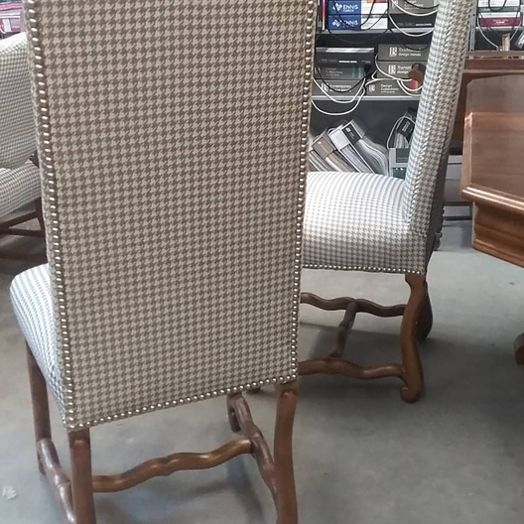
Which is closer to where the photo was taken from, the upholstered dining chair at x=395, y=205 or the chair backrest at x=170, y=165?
The chair backrest
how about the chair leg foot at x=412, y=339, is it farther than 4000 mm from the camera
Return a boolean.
False
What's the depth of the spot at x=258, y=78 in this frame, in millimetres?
About 1841 mm
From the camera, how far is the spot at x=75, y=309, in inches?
About 73.6 in
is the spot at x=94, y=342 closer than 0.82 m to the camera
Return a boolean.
False
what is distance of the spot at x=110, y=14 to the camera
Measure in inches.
About 67.5 in
